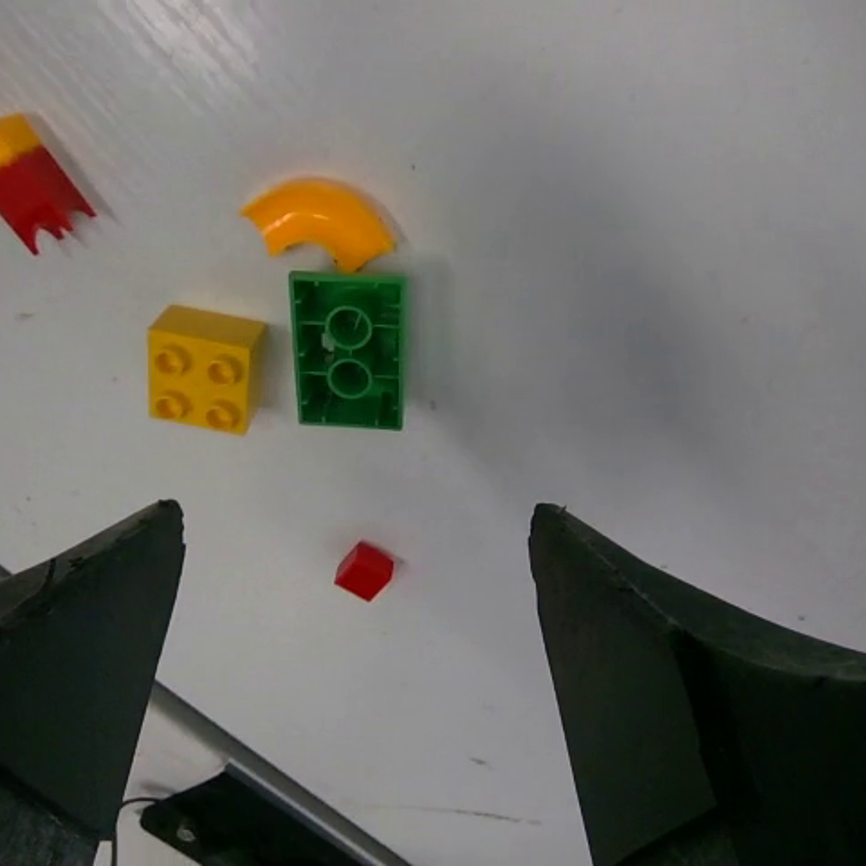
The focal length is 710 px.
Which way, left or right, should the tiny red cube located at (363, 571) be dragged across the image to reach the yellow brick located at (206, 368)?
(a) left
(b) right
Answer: (a)
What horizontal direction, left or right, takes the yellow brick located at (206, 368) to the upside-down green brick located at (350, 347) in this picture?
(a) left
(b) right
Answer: (b)
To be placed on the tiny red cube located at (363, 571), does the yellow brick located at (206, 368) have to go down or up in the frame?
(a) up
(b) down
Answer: (b)
